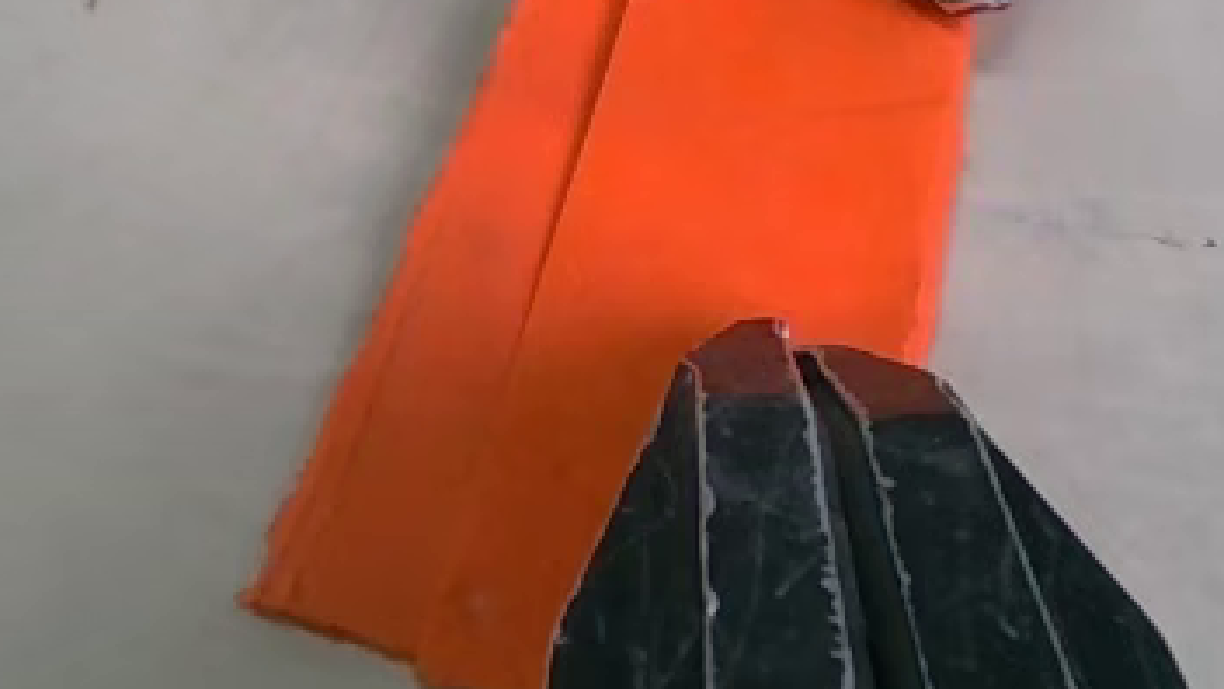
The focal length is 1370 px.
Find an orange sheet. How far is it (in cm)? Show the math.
Pixel: (711, 137)
Opposite edges: (469, 113), (929, 328)
Span in pixels = sqrt((929 - 469)^2 + (328 - 113)^2) = 508 px
Physical span: about 4.2 cm
Depth = focal length * physical span / span in pixels = 1370 * 4.2 / 508 = 11.3 cm
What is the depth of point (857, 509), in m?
0.072
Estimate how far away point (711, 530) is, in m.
0.070
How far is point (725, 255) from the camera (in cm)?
11.0
